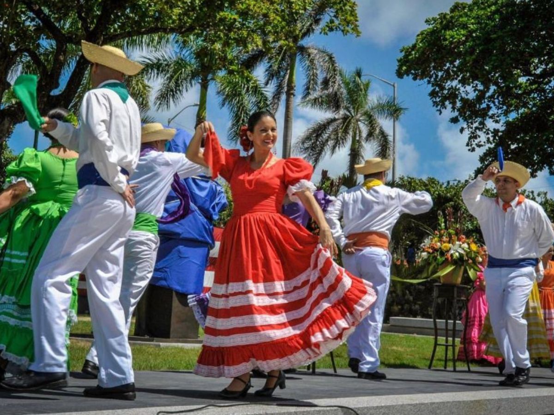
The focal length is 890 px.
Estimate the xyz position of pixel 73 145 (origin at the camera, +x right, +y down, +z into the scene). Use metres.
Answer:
(-1.34, -0.40, 5.85)

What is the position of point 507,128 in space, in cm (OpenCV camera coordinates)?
(764, -262, 2961)

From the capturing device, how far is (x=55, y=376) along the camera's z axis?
5.43 m

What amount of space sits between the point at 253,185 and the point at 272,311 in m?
0.92

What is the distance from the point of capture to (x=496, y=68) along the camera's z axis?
27188 millimetres

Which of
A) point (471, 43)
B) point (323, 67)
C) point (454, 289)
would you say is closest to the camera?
point (454, 289)

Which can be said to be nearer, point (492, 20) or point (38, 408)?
point (38, 408)

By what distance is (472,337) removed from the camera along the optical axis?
1297 cm

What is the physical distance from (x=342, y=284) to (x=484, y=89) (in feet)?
78.0

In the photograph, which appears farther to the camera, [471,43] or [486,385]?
[471,43]

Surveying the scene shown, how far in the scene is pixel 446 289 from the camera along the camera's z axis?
1159 centimetres

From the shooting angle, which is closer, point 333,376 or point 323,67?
point 333,376

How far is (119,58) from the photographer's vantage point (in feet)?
19.1

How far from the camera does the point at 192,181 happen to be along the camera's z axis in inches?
439

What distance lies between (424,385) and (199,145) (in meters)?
3.41

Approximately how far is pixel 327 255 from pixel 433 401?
131 centimetres

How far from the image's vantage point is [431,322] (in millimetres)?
20516

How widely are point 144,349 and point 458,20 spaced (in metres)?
21.9

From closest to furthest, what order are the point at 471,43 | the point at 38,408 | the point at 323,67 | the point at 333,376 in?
the point at 38,408, the point at 333,376, the point at 471,43, the point at 323,67

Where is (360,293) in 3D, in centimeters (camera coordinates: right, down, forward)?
(57, 59, 613)

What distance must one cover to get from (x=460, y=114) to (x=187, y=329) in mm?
20091

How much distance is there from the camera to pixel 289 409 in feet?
17.0

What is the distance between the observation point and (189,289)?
11.4m
